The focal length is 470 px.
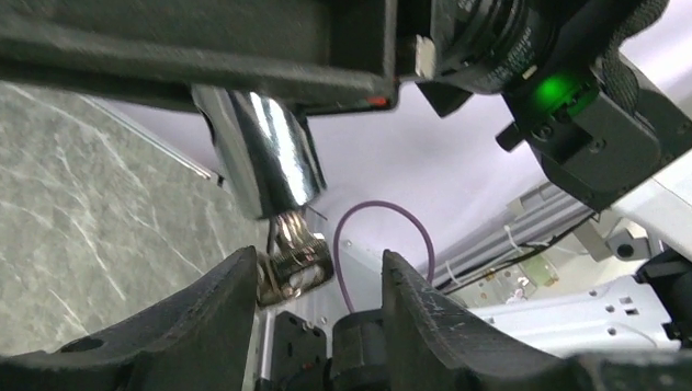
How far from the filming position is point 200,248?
0.485 meters

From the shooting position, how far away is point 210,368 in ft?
0.308

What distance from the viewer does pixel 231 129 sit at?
0.108 metres

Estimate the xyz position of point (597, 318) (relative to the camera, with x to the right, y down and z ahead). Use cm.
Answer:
(18.6, 9.1, 34.9)

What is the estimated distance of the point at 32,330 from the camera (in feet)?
1.064

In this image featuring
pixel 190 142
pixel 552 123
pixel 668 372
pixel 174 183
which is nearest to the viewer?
pixel 668 372

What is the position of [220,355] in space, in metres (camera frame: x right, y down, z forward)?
(-0.027, 0.035, 0.102)

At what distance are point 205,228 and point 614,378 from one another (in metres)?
0.504

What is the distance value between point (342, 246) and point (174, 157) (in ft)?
0.903

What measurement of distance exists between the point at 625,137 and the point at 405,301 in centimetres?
14.6

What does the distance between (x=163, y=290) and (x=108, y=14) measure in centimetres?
38.9

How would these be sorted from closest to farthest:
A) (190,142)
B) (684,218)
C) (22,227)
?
(684,218) < (22,227) < (190,142)

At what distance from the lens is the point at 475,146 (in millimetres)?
622

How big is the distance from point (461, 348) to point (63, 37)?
3.04 inches

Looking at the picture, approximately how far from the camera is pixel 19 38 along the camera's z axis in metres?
0.067

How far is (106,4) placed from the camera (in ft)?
0.244

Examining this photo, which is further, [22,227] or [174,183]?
[174,183]

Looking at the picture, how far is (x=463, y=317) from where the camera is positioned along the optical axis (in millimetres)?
92

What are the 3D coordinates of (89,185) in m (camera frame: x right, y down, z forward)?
(-0.234, -0.009, 0.425)

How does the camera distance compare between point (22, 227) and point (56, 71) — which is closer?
point (56, 71)

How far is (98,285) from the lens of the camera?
0.380 meters

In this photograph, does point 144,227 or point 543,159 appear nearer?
point 543,159

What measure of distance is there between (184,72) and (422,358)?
64mm
